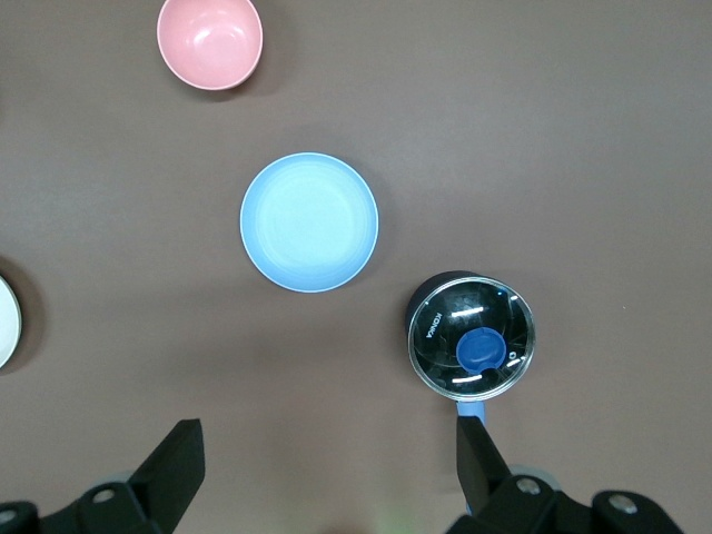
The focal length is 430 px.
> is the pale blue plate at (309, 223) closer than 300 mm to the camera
No
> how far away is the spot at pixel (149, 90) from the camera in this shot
616 mm
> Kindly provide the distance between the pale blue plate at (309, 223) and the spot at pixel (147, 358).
335 mm
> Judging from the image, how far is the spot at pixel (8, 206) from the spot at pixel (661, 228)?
981 mm
